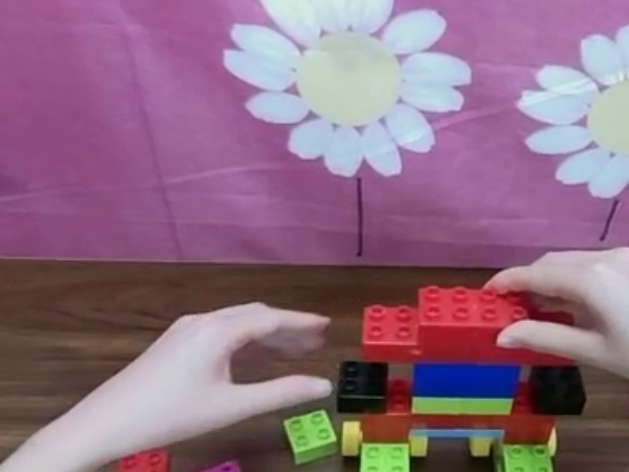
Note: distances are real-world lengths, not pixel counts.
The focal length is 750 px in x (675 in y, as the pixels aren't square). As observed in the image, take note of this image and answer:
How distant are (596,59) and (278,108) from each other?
24.5cm

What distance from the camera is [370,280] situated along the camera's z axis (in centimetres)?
74.3

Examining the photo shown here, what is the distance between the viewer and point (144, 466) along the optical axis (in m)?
0.538

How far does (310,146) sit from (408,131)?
0.080m

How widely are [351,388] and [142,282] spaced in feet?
1.132

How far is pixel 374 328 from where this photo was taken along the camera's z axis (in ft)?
1.425

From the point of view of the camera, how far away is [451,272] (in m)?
0.738

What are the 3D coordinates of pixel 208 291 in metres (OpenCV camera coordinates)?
(-0.099, 0.059, 0.752)

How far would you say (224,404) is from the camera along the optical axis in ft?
1.355

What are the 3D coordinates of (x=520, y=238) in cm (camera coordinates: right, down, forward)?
(19.0, 0.2, 67.1)

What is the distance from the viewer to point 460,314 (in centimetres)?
41.6

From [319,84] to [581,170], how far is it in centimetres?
23.3

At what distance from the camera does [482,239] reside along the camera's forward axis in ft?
2.224

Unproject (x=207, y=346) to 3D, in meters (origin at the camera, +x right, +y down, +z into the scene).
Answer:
(-0.056, 0.067, 0.423)

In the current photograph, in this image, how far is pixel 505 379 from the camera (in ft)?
1.464

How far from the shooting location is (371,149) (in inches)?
24.01

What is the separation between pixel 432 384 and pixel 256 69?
28.6cm
